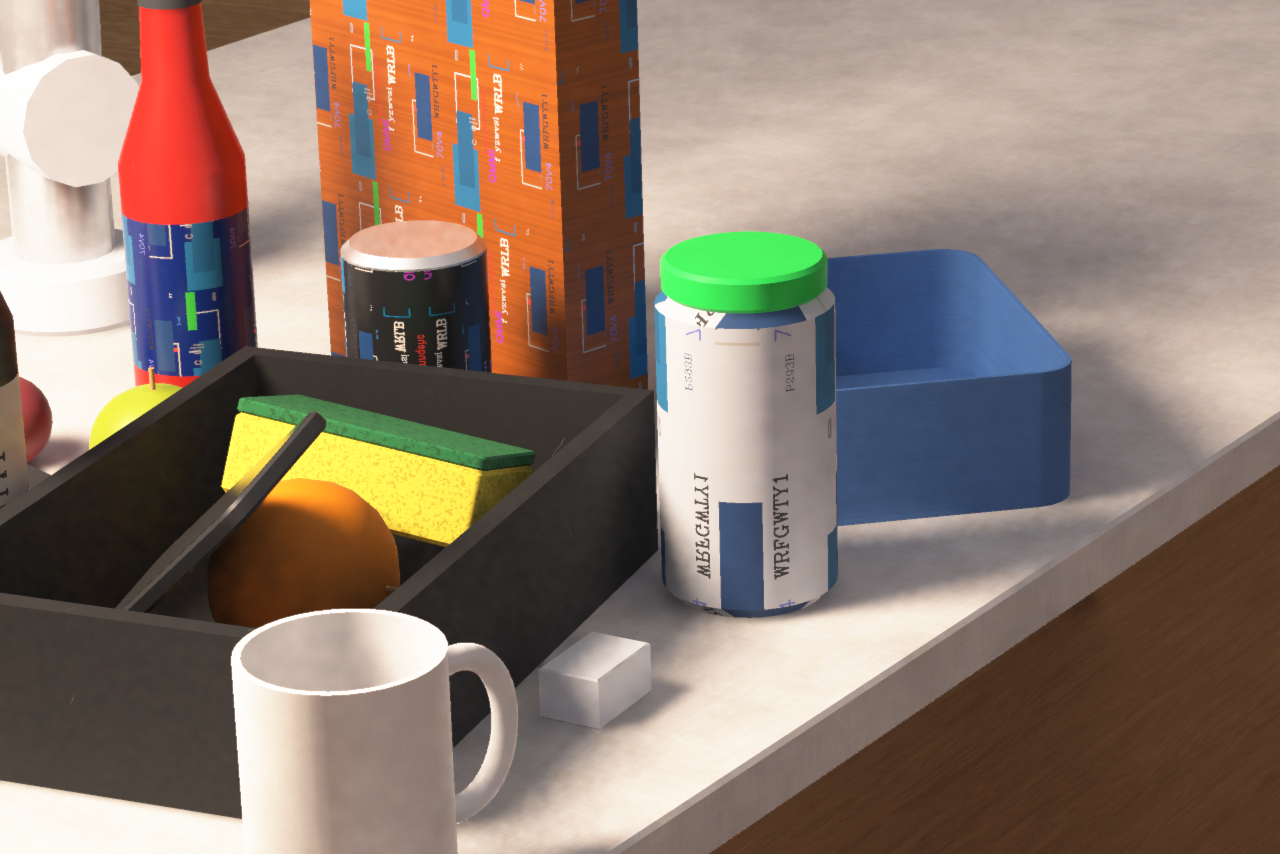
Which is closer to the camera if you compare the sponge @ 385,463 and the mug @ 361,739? the mug
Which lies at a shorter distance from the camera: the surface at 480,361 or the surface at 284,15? the surface at 480,361
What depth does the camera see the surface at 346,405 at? 1.67 m
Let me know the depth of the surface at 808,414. 1.54 m
